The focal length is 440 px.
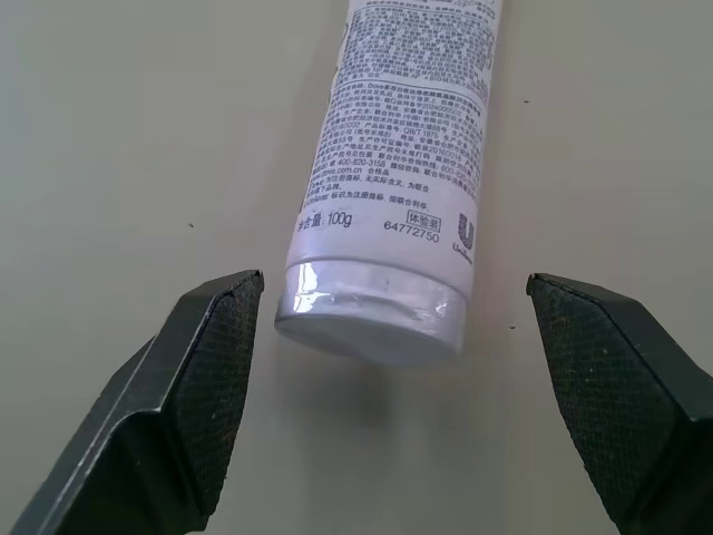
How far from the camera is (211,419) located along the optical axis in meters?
0.069

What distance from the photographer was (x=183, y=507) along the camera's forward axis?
6.4 cm

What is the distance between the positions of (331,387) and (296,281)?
30 millimetres

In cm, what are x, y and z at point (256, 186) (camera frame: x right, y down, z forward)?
(-3.0, -2.5, 13.8)

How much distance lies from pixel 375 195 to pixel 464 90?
4.4 cm

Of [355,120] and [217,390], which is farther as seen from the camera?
[355,120]

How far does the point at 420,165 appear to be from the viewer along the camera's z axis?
105mm

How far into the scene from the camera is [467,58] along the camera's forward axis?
125 millimetres

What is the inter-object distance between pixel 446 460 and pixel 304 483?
32 mm

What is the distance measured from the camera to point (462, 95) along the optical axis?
11.8cm

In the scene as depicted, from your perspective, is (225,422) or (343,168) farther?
(343,168)

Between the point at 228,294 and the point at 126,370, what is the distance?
0.022 meters

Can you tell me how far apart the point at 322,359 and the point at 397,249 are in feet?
0.121

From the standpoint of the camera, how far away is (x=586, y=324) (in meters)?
0.076

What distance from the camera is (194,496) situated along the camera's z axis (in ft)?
0.211

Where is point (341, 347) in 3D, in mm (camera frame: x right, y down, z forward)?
(-2, 19, 104)

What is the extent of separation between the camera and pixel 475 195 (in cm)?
11.1

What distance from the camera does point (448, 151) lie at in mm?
109

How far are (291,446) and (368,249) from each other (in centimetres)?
4.9

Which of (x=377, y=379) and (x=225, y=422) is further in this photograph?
(x=377, y=379)

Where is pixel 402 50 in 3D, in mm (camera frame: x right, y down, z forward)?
(14, -60, 123)
